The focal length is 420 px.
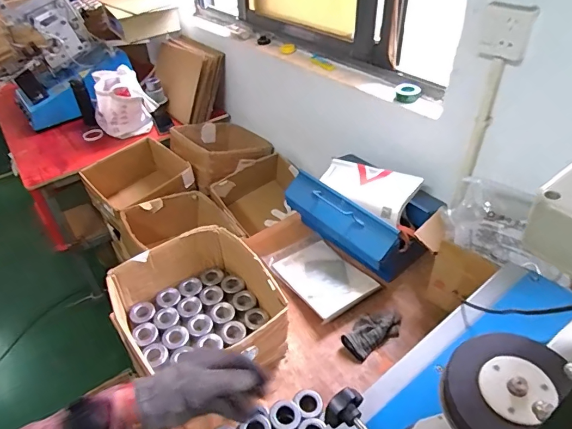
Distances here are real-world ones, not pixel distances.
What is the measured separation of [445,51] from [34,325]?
6.148 feet

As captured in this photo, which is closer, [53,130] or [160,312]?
[160,312]

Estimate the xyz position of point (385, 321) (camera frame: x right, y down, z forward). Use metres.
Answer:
(0.231, 0.251, 0.998)

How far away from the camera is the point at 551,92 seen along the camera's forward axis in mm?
834

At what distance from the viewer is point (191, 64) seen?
1682 millimetres

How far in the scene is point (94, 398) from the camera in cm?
39.5

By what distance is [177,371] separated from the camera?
41.4 centimetres

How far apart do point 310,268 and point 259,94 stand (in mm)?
895

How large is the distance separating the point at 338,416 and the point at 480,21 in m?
0.778

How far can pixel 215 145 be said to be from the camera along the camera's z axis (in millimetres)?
1796

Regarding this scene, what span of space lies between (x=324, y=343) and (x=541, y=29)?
0.768 metres

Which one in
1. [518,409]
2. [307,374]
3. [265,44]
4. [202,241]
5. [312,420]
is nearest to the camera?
[518,409]

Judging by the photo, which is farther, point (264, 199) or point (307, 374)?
point (264, 199)

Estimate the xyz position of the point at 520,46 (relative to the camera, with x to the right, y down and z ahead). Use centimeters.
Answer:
(43.4, -31.3, 81.3)

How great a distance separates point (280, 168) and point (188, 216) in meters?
0.411

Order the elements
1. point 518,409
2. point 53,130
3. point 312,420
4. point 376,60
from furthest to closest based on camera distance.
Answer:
point 53,130 > point 376,60 > point 312,420 > point 518,409

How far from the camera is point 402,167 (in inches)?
48.14

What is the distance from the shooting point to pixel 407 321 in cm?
105.5

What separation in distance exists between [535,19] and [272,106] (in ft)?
3.628

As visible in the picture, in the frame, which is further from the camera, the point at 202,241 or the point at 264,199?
the point at 264,199

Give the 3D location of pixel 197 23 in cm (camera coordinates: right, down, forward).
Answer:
(-39.7, -85.3, 182.5)

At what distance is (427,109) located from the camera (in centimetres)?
107.9

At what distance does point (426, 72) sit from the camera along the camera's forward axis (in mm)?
1283
